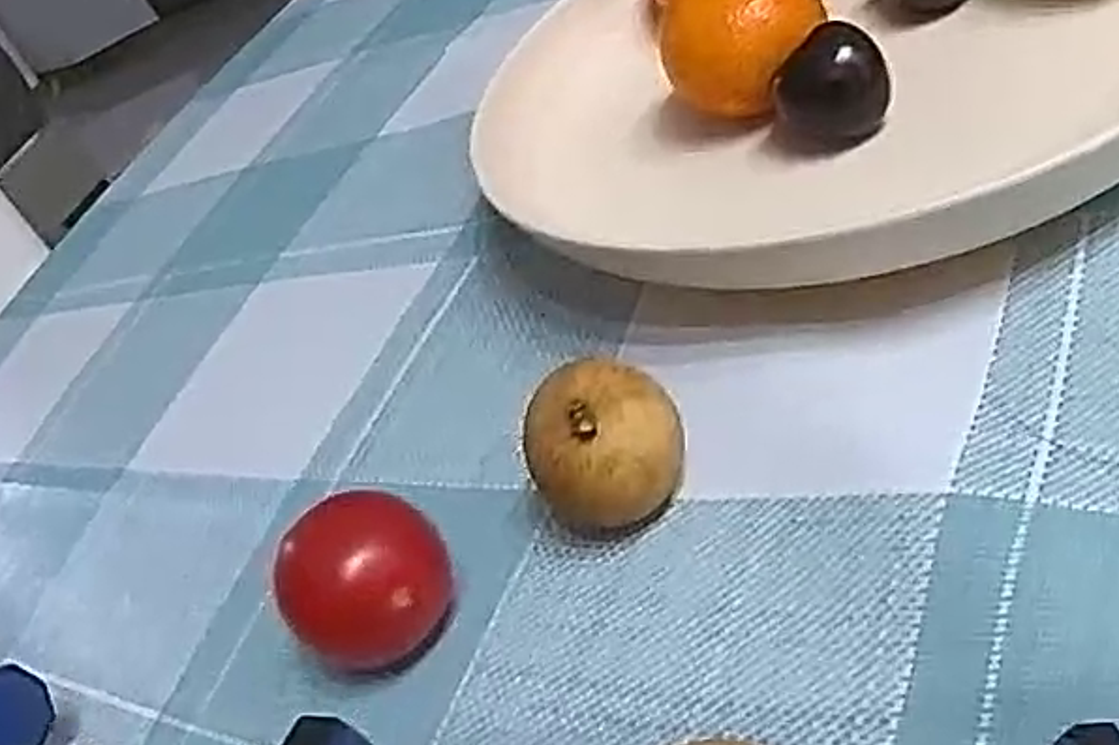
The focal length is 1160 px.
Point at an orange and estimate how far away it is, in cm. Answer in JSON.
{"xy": [727, 29], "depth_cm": 25.7}
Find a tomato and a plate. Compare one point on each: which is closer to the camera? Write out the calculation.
Tomato: at (363, 571), depth ~ 19.4 cm
Plate: at (1029, 96), depth ~ 24.2 cm
Comparison: 19.4 < 24.2
Answer: tomato
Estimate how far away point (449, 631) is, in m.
0.208
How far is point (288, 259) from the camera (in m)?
0.343
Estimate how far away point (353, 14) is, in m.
0.503
